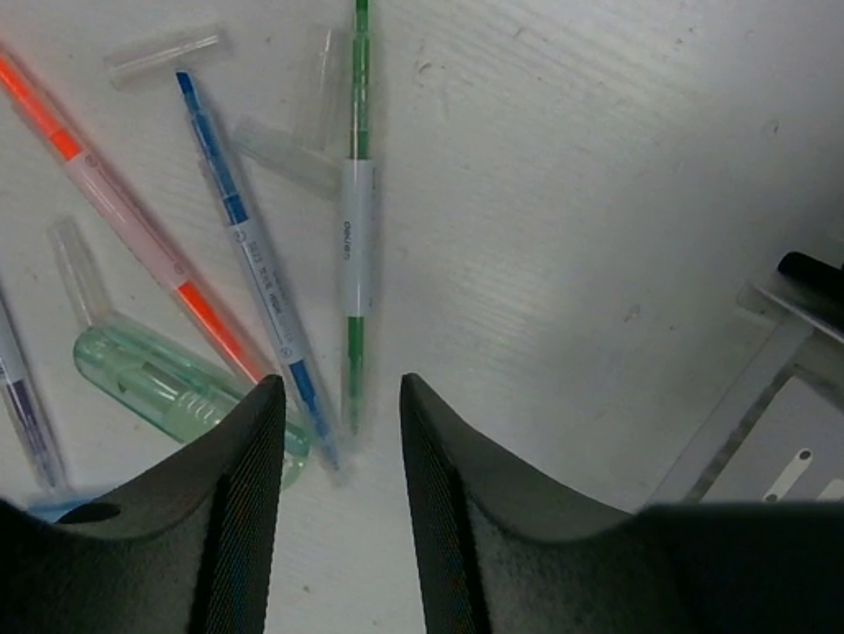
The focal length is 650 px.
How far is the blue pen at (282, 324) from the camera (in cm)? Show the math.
Real span ~ 14.1 cm
Endpoints: (184, 73), (340, 470)
Span in pixels = sqrt((340 - 184)**2 + (470 - 73)**2) = 427 px
Distance from the camera = focal length * real span / span in pixels = 650 * 14.1 / 427 = 21.5 cm
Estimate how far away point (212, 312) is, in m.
0.206
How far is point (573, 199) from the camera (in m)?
0.192
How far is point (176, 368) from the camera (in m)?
0.212
